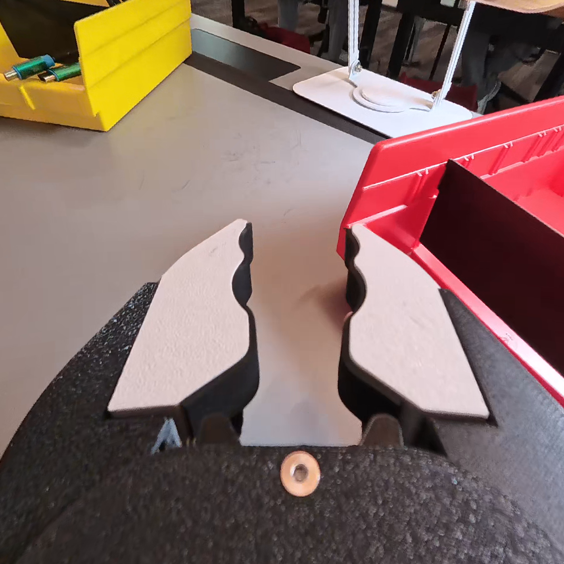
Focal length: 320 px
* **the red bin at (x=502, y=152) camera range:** 228 millimetres
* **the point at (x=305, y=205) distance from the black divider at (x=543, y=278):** 185 millimetres
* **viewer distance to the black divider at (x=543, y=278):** 178 millimetres
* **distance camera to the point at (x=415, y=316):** 83 millimetres
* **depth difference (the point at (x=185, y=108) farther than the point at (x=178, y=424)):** 323 millimetres
